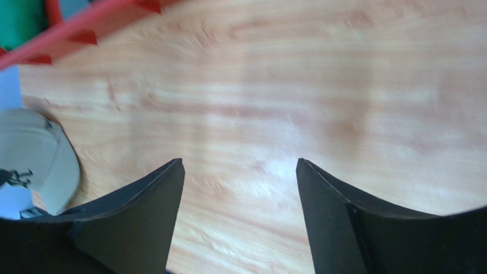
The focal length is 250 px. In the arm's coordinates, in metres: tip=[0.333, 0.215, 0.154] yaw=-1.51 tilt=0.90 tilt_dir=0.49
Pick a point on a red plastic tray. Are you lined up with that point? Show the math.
Red plastic tray: pixel (110, 14)
Going straight down, the gripper lands at: (299, 141)
Gap right in the picture ≈ -0.212 m
Gap up in the picture ≈ 0.151 m
Picture right, in the arm's axes = (cos(yaw), sin(yaw)) = (cos(-1.51), sin(-1.51)) = (0.061, -0.998)
Picture up, in the arm's axes = (-sin(yaw), cos(yaw)) = (0.998, 0.061)
Move = gap right × picture right + gap up × picture up = -0.212 × (0.061, -0.998) + 0.151 × (0.998, 0.061) = (0.138, 0.221) m
Goal = tip + move = (0.333, 0.215) + (0.138, 0.221) = (0.471, 0.436) m
Distance to move = √(0.138² + 0.221²) = 0.261 m
Lined up (within 0.02 m)? 0.261 ≥ 0.02, so no
